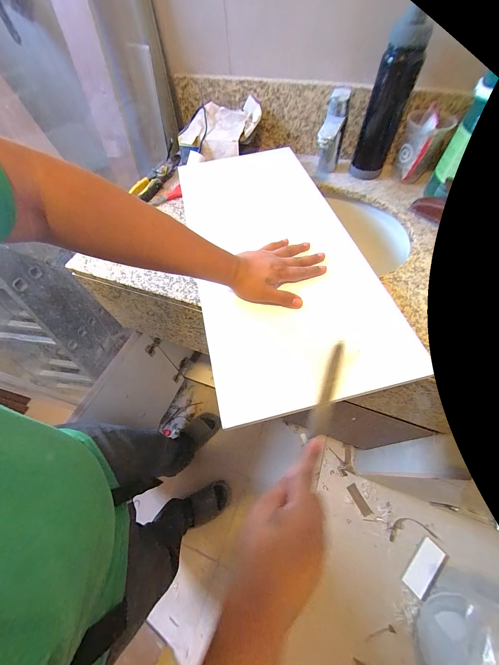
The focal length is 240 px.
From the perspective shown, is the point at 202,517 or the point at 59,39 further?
the point at 202,517

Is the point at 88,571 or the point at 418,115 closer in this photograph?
the point at 88,571

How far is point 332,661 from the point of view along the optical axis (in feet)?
2.802

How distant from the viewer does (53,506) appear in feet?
0.679

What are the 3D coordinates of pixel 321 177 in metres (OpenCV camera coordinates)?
(0.195, -0.423, 0.655)

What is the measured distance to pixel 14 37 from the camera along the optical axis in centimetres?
68.4

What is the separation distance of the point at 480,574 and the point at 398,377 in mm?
1150

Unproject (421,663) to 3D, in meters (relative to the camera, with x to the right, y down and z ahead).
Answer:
(0.551, 1.059, 0.769)

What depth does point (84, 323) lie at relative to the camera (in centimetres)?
93.0

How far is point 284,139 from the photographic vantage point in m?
0.694

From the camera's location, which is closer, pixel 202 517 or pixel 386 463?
pixel 386 463

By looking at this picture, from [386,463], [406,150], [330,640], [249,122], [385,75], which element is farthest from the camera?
[330,640]

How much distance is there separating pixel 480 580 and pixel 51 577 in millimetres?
1374

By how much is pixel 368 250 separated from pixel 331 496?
3.263 feet

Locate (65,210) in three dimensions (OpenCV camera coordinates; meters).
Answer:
(-0.181, -0.120, 0.237)

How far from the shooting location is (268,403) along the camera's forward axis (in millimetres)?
325

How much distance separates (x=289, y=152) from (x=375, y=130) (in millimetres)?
210

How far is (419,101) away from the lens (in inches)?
21.26

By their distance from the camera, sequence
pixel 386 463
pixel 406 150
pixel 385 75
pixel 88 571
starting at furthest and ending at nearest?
pixel 386 463
pixel 406 150
pixel 385 75
pixel 88 571

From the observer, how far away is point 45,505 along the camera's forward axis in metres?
0.200

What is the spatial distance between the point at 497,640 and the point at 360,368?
0.822 m

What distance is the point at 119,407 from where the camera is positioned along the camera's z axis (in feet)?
2.674

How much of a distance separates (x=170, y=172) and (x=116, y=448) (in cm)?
71.7
